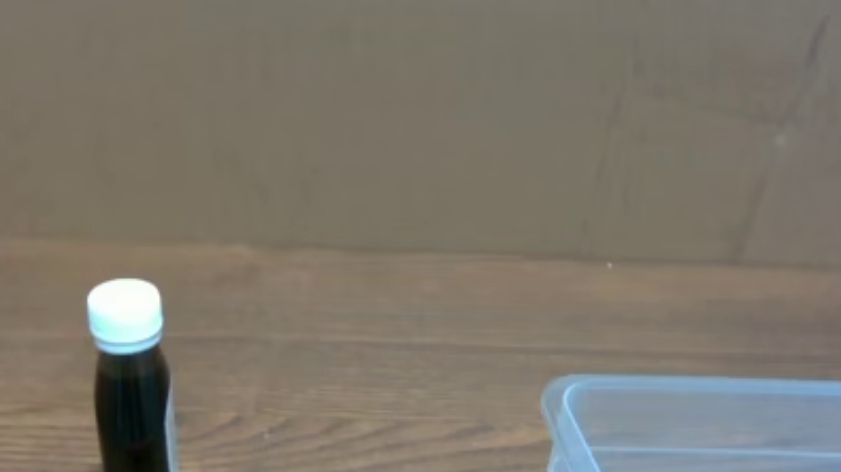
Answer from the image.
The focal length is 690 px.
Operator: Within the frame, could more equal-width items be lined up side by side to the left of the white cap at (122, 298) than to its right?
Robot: no
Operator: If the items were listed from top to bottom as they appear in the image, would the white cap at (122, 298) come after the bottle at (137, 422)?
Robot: no
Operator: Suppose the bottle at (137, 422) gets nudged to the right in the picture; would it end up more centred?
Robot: yes
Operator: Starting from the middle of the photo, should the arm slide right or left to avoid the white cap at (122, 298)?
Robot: right
